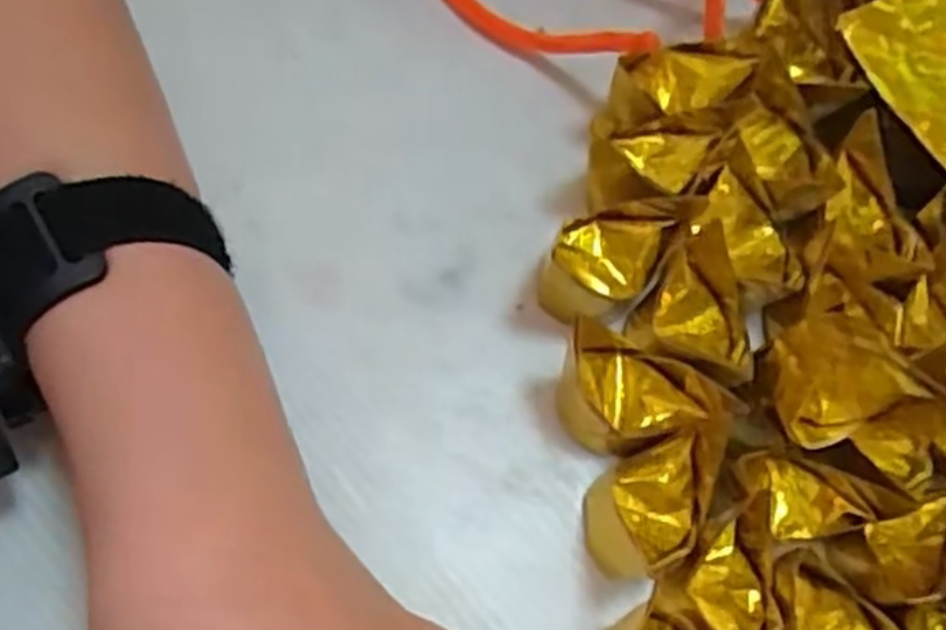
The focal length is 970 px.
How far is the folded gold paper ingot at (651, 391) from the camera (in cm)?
32.3
